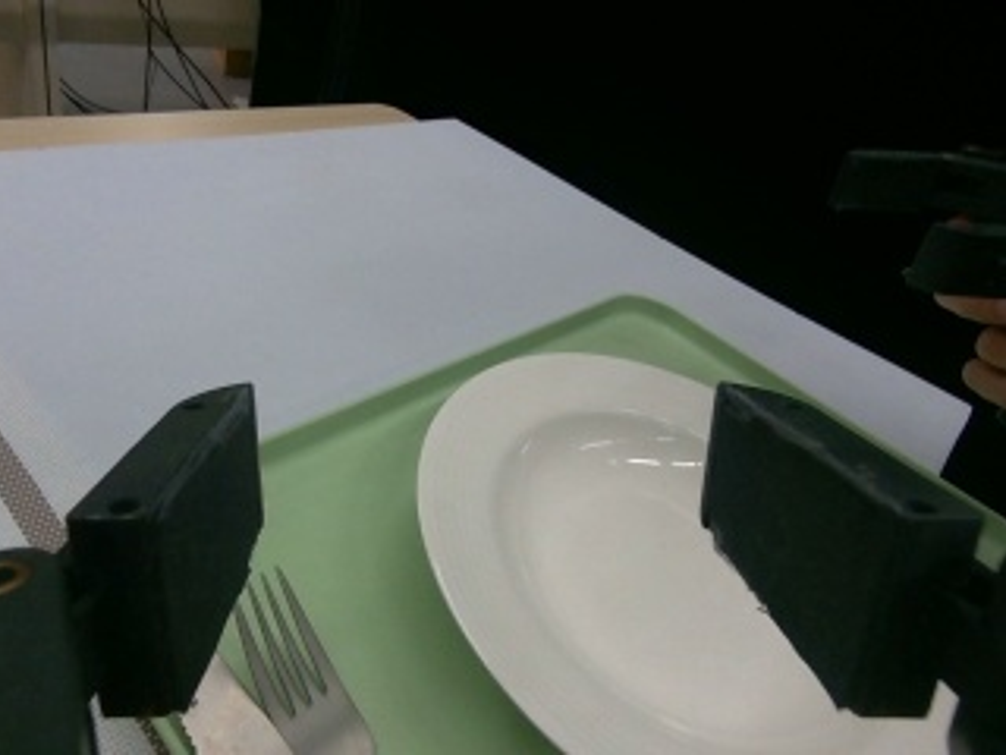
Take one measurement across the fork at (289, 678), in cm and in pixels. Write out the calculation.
Real span: about 2.3 cm
Opposite edges: (260, 695), (329, 657)
Span in the image = sqrt((329 - 260)^2 + (695 - 657)^2) = 79 px
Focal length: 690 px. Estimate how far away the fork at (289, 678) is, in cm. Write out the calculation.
Distance = focal length * real span / span in the image = 690 * 2.3 / 79 = 20.1 cm
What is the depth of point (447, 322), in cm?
39.8
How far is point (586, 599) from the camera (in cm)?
26.0
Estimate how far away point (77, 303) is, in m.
0.33
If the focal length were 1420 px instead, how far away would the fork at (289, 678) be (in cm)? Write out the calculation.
Distance = focal length * real span / span in the image = 1420 * 2.3 / 79 = 41.3 cm
